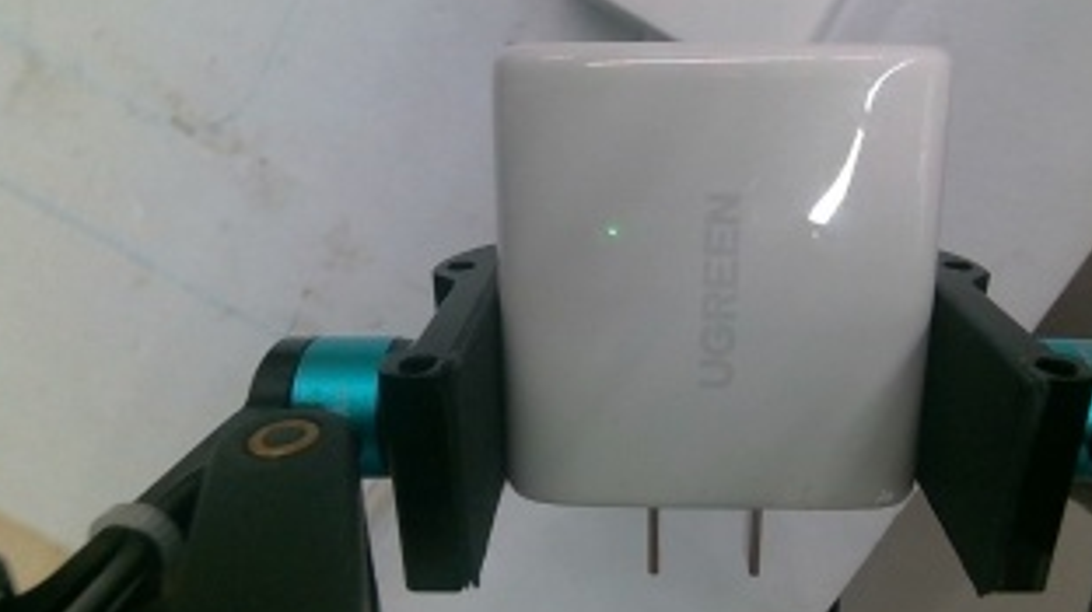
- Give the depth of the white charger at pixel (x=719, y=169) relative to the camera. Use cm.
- 8.4cm
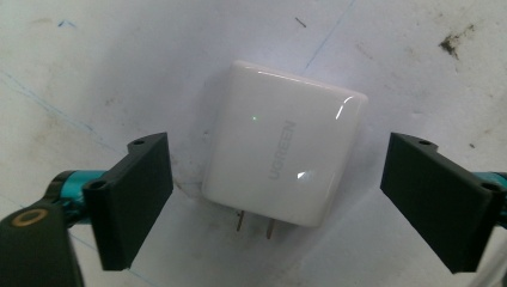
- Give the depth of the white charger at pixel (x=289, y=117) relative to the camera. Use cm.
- 8.3cm
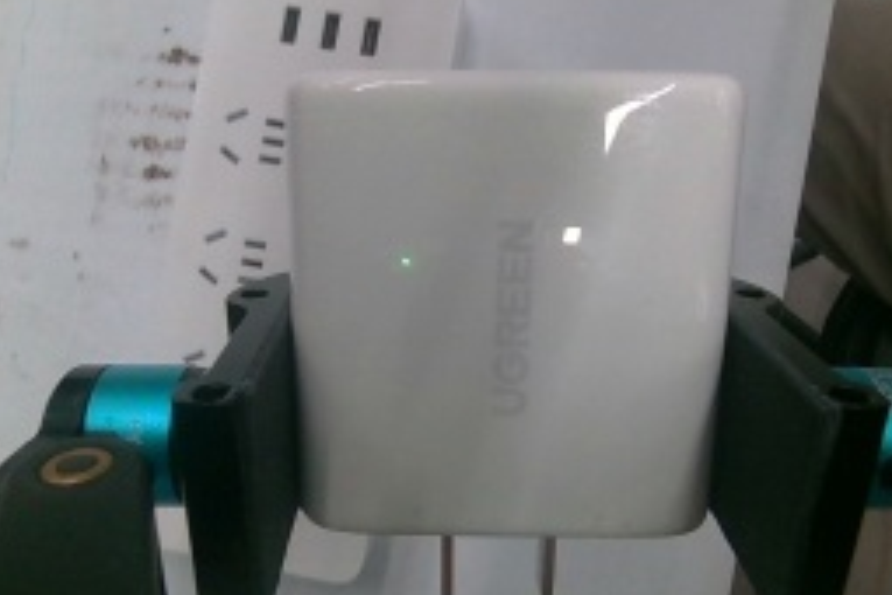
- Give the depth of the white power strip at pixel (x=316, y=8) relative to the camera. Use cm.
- 25.6cm
